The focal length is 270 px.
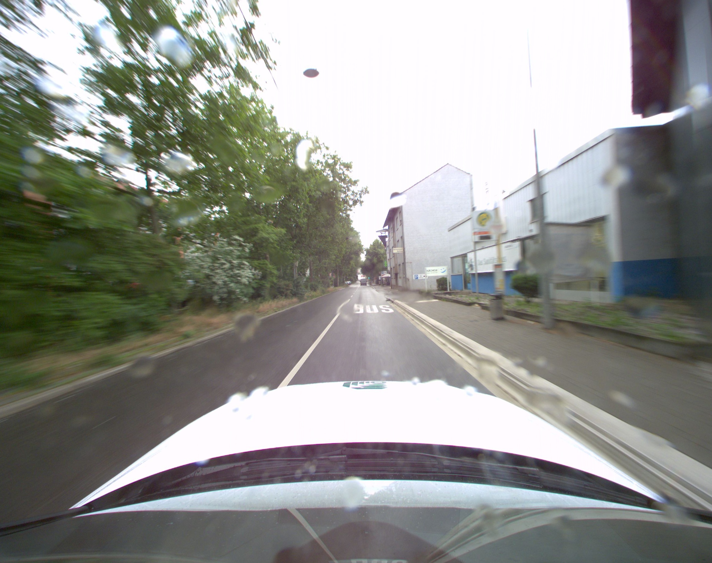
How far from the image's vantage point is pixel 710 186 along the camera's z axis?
315 centimetres

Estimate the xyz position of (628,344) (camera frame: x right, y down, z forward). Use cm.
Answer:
(452, 108, 451)

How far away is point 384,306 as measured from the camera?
15861mm

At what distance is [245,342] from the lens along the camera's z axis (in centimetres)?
714

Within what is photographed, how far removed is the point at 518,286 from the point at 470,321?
249 centimetres

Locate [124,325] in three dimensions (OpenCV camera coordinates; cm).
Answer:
(-547, 105, 616)

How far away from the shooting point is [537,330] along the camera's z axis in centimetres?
604

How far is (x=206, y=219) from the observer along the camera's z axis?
521 inches

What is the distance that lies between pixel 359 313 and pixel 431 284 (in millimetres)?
16803

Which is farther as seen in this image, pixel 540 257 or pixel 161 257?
pixel 161 257

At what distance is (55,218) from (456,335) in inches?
323

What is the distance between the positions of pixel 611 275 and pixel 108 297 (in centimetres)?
1300

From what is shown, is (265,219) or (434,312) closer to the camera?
(434,312)

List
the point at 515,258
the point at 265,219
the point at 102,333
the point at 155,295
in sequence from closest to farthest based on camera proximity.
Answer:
the point at 102,333, the point at 155,295, the point at 515,258, the point at 265,219

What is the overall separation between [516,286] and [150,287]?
1110cm

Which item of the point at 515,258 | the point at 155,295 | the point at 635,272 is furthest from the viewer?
the point at 515,258

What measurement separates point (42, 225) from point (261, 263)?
33.1ft

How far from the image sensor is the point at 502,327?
21.8 feet

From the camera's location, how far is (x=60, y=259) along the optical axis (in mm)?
4829

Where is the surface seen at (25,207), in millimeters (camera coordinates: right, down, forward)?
(-5194, -1108, 4127)

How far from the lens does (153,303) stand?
6793mm

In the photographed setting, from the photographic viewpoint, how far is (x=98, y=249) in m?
5.55

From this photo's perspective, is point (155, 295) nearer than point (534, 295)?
Yes
